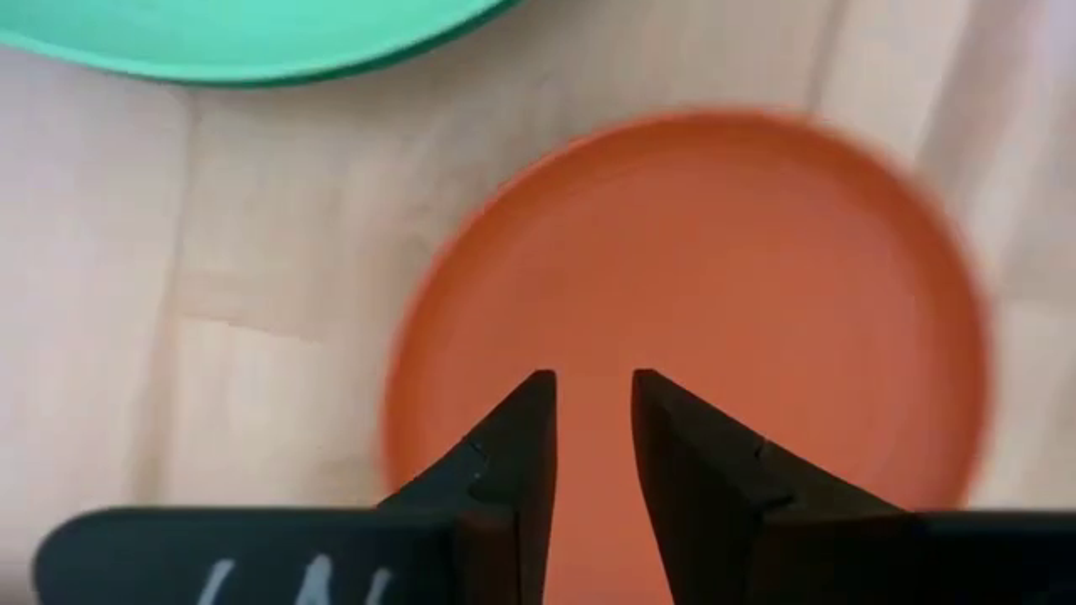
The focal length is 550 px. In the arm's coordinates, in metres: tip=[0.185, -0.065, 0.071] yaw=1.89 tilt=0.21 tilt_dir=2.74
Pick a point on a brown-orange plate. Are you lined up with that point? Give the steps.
Brown-orange plate: at (706, 303)
Where the gripper would land: (540, 323)
Offset right in the picture ≈ 0.059 m
Offset up in the picture ≈ 0.005 m
Picture right, in the arm's axes = (cos(yaw), sin(yaw)) = (cos(1.89), sin(1.89)) = (-0.314, 0.949)
Picture up, in the arm's axes = (-sin(yaw), cos(yaw)) = (-0.949, -0.314)
Move = offset right · picture right + offset up · picture up = 0.059 · (-0.314, 0.949) + 0.005 · (-0.949, -0.314) = (-0.023, 0.054) m
Target = tip + move = (0.185, -0.065) + (-0.023, 0.054) = (0.162, -0.011) m
Length of the move = √((-0.023)² + 0.054²) = 0.059 m
Lined up (within 0.02 m)? 0.059 ≥ 0.02, so no
